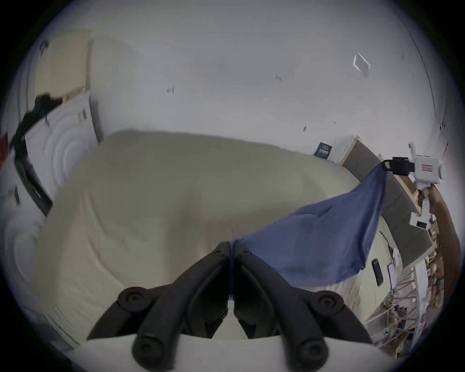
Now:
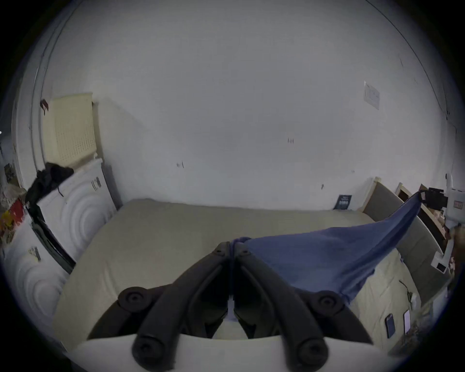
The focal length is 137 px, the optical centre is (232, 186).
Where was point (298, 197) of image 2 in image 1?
[281, 133]
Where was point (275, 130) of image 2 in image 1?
[266, 67]
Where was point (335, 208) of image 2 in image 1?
[315, 155]
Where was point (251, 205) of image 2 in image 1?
[236, 134]
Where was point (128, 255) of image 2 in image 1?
[110, 172]
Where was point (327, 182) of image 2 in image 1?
[309, 125]
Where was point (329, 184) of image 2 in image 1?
[311, 128]
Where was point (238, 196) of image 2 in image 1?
[224, 124]
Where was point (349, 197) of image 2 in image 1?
[330, 147]
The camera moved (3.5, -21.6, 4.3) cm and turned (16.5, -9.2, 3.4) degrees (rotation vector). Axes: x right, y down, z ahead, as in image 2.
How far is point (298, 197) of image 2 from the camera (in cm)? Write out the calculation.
Same point in image 1: (281, 133)
Lens distortion: too large to triangulate
Depth by eye ~ 89.0 cm
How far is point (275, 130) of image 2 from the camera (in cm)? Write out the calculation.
Same point in image 1: (266, 67)
Lens distortion: too large to triangulate
Depth by eye ~ 69.3 cm
